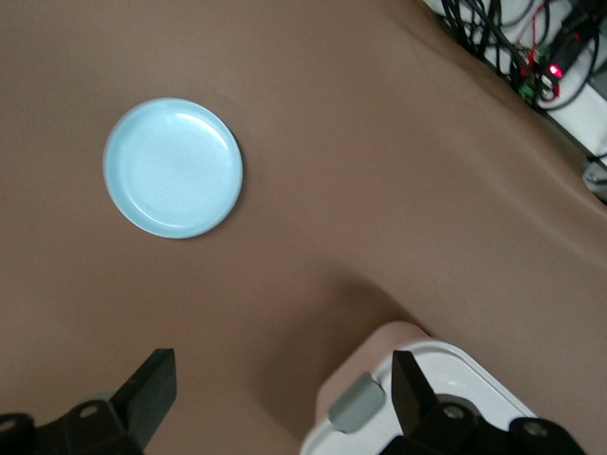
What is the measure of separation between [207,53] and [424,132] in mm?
318

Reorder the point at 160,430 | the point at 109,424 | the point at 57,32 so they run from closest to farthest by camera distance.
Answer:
the point at 109,424 < the point at 57,32 < the point at 160,430

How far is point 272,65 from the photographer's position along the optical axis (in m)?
0.500

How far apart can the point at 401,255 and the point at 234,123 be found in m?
0.300

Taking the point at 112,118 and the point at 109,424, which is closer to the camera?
the point at 109,424

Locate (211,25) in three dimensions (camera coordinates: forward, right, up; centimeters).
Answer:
(49.4, -12.9, 28.0)

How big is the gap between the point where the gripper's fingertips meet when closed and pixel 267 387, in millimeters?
423

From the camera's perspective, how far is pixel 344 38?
0.497 meters

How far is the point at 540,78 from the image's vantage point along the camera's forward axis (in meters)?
0.493

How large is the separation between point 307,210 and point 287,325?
170mm

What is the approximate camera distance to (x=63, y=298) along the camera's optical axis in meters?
0.532

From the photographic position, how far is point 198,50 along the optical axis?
1.631ft

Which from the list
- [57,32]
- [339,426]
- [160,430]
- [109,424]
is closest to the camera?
[109,424]

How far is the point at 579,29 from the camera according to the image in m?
0.475

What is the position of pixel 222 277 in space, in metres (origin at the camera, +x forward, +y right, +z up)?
(0.530, -0.121, -0.066)

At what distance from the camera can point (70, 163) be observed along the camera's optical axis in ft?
1.679

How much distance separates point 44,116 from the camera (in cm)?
50.5

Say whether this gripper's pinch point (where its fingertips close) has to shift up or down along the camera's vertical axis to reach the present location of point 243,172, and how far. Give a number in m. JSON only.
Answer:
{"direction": "up", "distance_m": 0.144}

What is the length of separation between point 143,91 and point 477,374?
54.2 centimetres

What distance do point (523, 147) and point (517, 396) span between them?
0.371 meters

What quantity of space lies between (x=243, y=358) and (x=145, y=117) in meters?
0.369

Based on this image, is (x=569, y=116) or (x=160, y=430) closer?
(x=569, y=116)

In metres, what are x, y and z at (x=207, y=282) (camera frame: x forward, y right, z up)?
(0.531, -0.143, -0.073)

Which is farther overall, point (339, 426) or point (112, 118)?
point (112, 118)

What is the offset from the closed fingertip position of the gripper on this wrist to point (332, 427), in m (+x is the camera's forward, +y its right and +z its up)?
(0.226, 0.038, -0.147)

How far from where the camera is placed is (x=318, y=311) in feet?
1.760

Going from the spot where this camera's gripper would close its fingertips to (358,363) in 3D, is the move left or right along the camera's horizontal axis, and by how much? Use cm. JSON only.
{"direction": "right", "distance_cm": 7.7}
